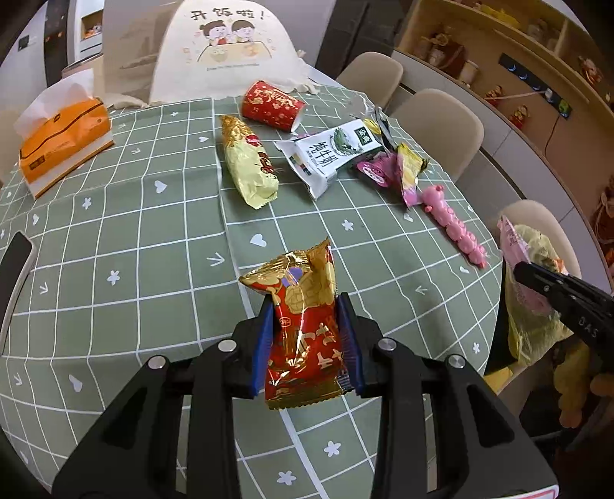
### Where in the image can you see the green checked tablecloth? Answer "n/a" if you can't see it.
<134, 230>

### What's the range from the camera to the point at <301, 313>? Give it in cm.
11.1 centimetres.

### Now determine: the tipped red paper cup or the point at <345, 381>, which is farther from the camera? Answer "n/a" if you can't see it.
The tipped red paper cup.

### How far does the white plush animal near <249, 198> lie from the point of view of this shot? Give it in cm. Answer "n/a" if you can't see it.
n/a

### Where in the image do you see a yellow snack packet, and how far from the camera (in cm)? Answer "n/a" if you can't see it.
<250, 161>, 23.4 centimetres

